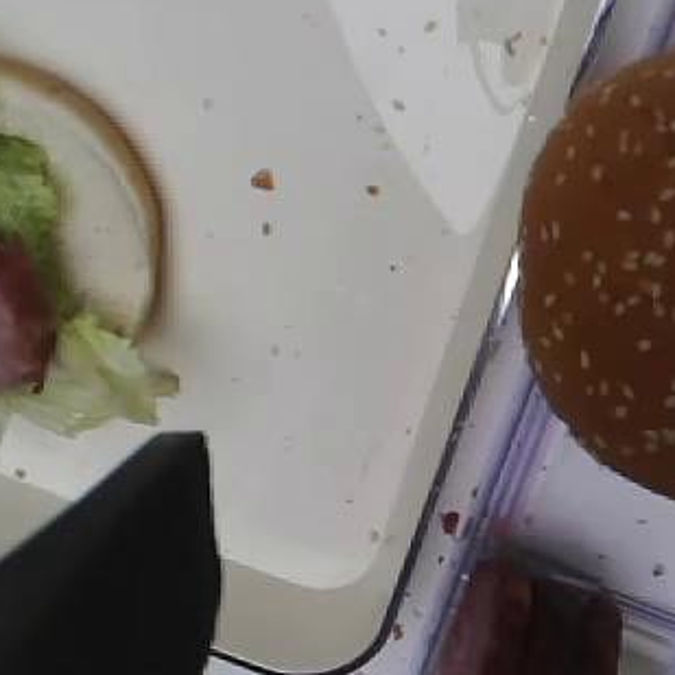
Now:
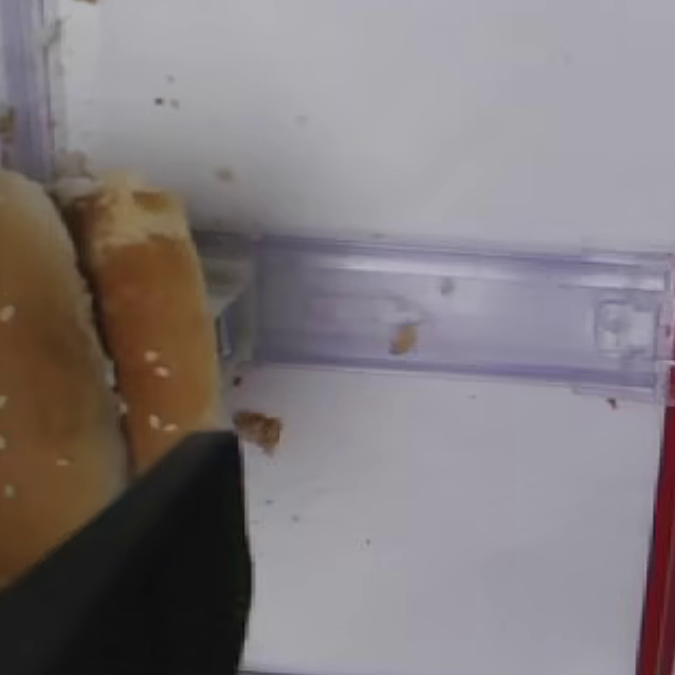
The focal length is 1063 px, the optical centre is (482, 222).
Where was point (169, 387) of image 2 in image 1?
out of view
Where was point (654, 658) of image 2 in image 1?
out of view
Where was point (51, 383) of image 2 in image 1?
out of view
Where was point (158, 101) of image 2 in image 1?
out of view
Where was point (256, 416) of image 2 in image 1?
out of view
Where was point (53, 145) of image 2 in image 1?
out of view
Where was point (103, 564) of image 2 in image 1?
on the gripper
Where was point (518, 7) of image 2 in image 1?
out of view
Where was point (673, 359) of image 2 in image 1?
out of view
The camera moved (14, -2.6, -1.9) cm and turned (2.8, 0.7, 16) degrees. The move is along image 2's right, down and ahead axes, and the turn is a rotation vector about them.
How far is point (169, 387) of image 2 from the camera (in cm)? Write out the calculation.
Match in image 1: out of view, so can't triangulate
Estimated depth ≈ 18.7 cm
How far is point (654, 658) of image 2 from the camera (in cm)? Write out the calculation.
Match in image 1: out of view, so can't triangulate
Estimated depth ≈ 29.5 cm
